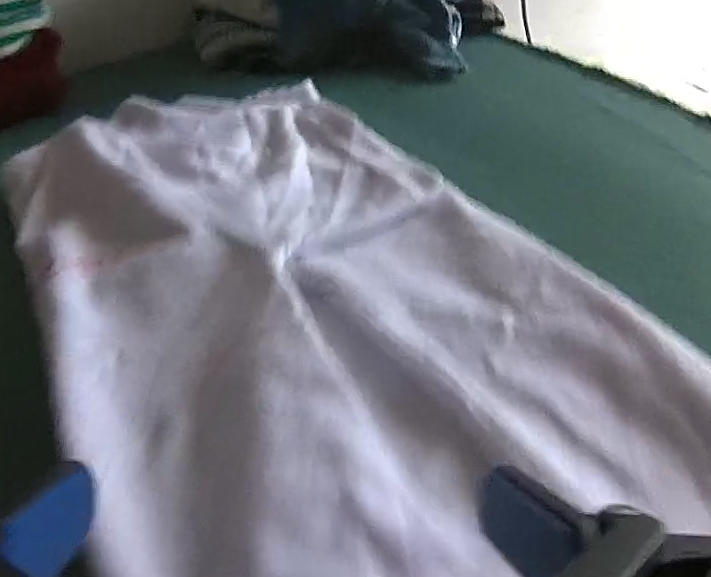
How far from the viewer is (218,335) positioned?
0.852ft

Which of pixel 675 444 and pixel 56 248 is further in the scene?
pixel 56 248

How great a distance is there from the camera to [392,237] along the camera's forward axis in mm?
321

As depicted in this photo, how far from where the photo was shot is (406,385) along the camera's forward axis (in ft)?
0.80

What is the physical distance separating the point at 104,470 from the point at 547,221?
25.4 cm

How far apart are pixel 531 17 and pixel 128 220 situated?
0.81 metres

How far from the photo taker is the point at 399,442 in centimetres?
22.0

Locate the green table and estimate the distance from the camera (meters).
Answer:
(674,219), 0.346 meters

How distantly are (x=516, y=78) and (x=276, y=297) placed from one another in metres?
0.37

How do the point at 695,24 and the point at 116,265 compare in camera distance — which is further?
the point at 695,24

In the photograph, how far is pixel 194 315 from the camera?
0.27 metres

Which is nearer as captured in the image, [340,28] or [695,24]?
[340,28]

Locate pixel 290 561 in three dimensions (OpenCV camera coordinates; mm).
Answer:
(-17, 77, 177)

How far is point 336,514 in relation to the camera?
190mm

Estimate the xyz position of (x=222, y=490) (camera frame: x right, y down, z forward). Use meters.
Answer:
(-0.041, 0.064, 0.202)

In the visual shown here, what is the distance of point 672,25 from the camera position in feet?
3.58

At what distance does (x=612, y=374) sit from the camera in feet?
0.78

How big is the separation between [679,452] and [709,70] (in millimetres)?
1025
